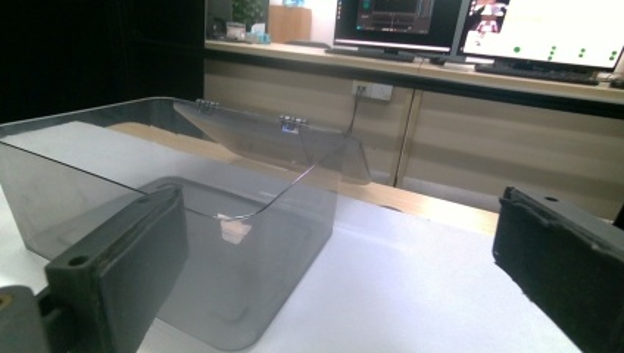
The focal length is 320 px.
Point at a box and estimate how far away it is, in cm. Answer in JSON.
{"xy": [258, 166], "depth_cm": 35.0}
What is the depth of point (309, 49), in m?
1.826
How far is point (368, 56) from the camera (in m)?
1.554
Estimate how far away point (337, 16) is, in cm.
168.6
